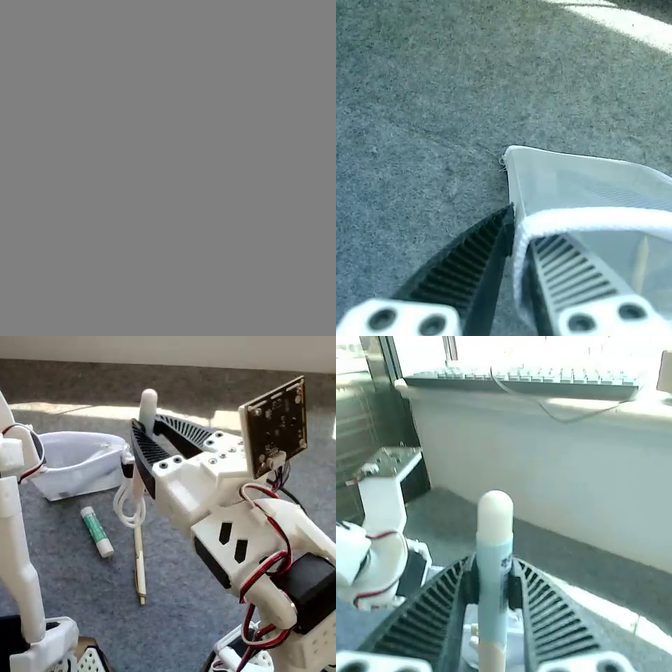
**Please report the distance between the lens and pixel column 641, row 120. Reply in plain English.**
Estimated at 30.0 centimetres.

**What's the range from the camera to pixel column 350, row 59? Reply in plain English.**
It's 31.5 centimetres away.

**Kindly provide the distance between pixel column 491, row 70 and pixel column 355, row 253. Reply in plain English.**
Somewhere around 21.2 centimetres.

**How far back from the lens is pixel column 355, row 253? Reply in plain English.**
The depth is 29.7 centimetres.

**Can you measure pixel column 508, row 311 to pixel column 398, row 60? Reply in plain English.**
I'd say 25.8 centimetres.

